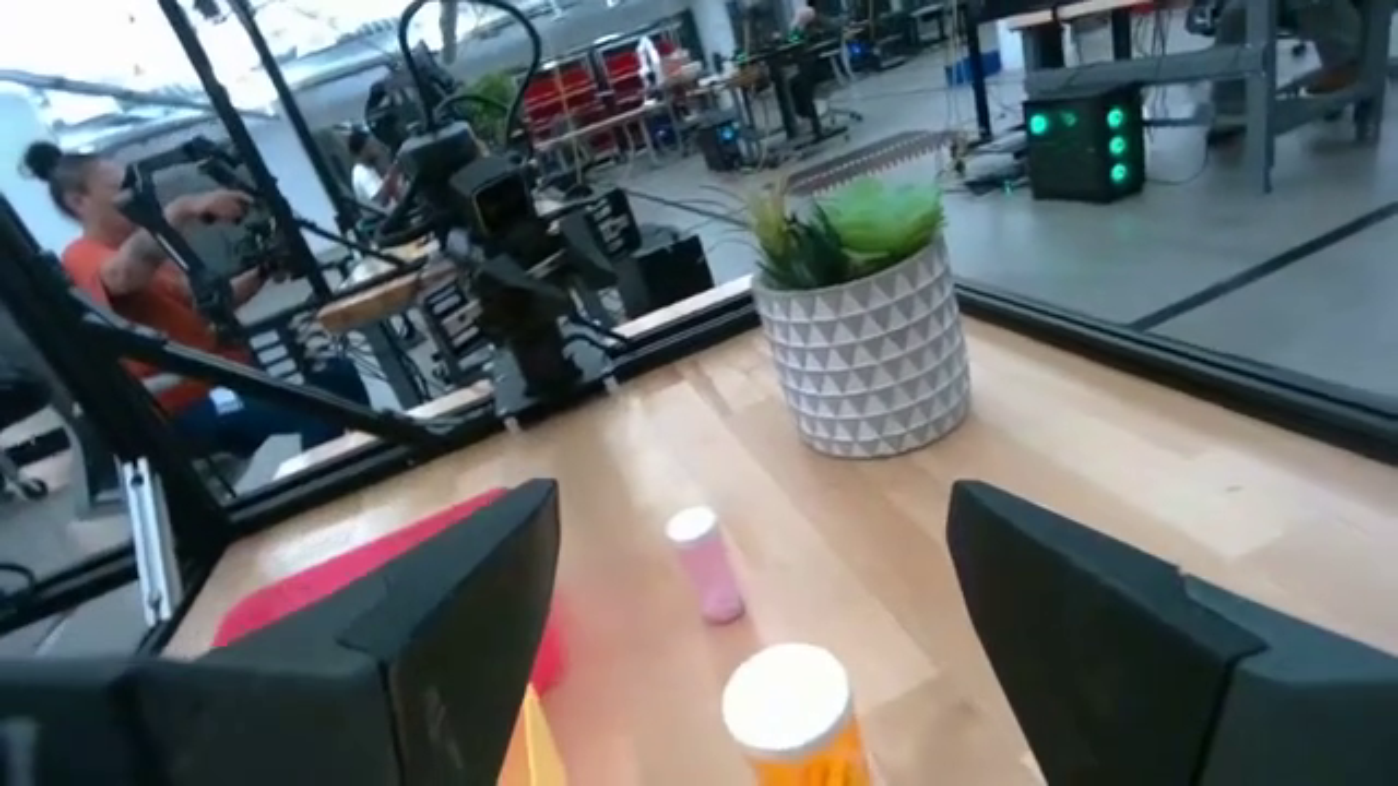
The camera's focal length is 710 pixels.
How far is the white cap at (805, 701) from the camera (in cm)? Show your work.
Actual size ≈ 4.5 cm
Edges: (724, 701), (850, 701)
Size in the image = 850 − 724 = 126 px
Depth = focal length × actual size / size in the image = 710 × 4.5 / 126 = 25.4 cm
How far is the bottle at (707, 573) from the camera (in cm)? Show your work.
Actual size ≈ 6.6 cm
Edges: (686, 509), (724, 623)
Size in the image = √((724 − 686)² + (623 − 509)²) = 120 px
Depth = focal length × actual size / size in the image = 710 × 6.6 / 120 = 39.0 cm
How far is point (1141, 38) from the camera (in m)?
3.858
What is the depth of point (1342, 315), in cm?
214.2
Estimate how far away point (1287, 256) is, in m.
2.578
